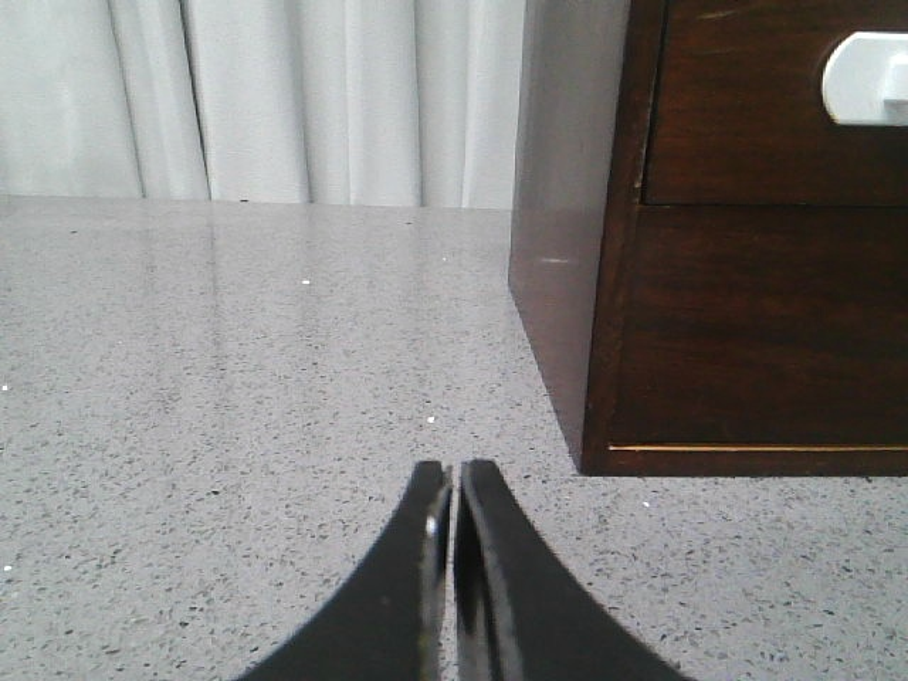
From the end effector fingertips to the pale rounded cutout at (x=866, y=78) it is 214 mm.
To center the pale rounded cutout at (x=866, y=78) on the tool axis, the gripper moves 140 mm right and 62 mm up.
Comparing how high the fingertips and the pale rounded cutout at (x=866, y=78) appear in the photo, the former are lower.
